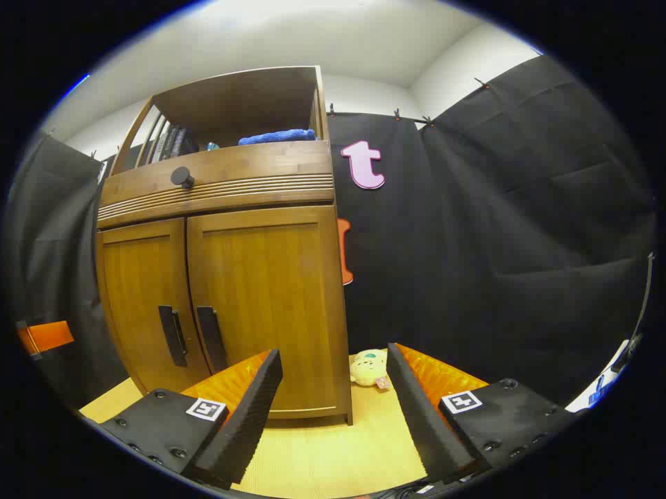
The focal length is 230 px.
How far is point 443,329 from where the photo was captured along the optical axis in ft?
3.58

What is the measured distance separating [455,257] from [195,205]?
1.17 meters

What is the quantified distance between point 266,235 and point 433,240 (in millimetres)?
1077

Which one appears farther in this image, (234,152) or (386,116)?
(386,116)

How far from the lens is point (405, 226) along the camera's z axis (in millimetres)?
1201

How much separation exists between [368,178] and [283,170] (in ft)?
3.02

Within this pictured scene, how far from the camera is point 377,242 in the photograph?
3.926ft

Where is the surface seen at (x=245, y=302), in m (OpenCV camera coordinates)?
(-0.154, 0.106, 0.361)

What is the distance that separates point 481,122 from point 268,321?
4.251ft

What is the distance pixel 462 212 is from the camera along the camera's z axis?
101.2 centimetres

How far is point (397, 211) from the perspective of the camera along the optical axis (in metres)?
1.21

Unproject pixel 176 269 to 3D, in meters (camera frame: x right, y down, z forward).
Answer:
(-0.294, 0.042, 0.342)

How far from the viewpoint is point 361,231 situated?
1196 millimetres

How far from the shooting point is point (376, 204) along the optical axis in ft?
3.95

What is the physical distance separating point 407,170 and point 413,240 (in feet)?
1.60

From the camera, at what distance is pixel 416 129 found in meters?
1.26

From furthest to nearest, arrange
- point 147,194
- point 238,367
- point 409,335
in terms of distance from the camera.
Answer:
point 409,335 → point 147,194 → point 238,367

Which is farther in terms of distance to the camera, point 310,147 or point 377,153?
point 377,153

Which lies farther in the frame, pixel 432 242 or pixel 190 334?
pixel 432 242

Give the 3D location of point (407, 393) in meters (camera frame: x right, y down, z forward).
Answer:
(0.039, 0.083, 0.086)

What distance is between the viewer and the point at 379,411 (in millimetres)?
484

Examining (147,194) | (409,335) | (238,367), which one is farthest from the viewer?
(409,335)

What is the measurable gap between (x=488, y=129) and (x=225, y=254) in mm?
1219
